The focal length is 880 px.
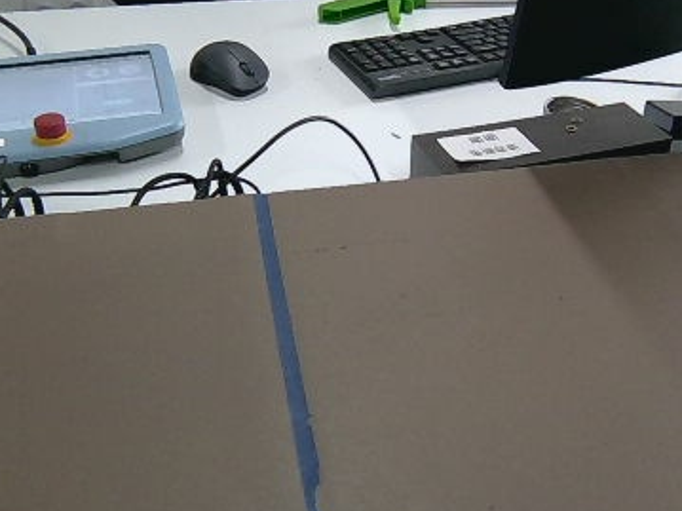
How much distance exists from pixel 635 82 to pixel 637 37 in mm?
320

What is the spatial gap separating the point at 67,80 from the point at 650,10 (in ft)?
1.99

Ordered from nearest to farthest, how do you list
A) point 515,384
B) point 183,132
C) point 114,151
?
point 515,384
point 114,151
point 183,132

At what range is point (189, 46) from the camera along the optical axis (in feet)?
3.65

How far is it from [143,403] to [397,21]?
0.81 metres

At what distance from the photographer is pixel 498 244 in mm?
590

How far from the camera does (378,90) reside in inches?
39.12

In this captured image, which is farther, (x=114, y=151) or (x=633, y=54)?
(x=114, y=151)

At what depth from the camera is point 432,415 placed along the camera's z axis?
1.524ft

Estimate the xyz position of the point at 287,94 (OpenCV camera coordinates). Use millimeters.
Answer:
(-61, -185, 1005)

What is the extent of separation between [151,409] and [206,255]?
0.444 ft

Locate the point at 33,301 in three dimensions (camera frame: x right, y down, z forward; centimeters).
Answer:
(-18.4, 2.7, 54.2)

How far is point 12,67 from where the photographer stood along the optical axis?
991mm

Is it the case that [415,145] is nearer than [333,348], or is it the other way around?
[333,348]

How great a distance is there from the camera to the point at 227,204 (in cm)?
62.8

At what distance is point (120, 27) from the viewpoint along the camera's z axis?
3.813 feet

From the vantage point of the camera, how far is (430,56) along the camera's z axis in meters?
1.05

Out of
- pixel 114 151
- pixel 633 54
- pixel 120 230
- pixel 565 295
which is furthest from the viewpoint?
pixel 114 151

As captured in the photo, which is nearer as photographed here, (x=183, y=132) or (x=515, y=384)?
(x=515, y=384)

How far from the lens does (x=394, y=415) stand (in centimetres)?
46.5

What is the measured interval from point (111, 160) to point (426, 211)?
15.35 inches

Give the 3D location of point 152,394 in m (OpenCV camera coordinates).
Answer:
(-0.100, 0.074, 0.480)

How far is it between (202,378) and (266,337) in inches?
1.84
